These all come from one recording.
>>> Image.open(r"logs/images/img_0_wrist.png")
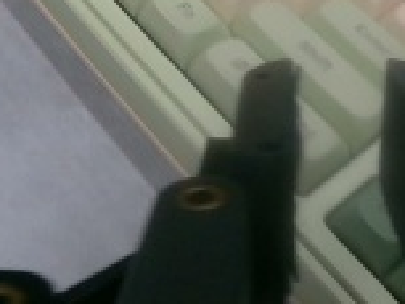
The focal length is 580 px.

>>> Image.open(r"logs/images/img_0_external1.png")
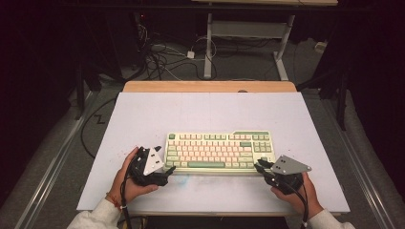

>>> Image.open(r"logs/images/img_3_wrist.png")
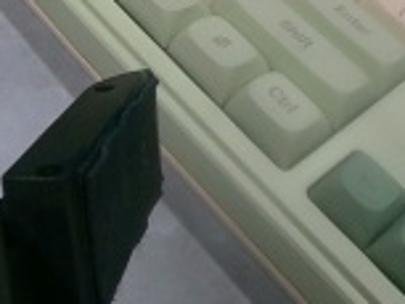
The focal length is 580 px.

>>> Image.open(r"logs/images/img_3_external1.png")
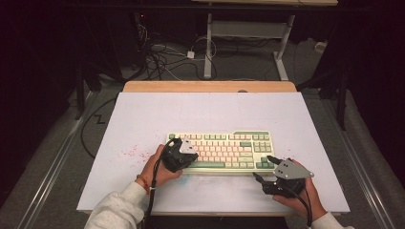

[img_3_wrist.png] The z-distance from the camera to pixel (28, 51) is 0.177 m.
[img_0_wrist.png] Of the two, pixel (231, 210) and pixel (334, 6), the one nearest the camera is pixel (231, 210).
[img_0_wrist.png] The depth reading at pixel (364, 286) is 0.128 m.
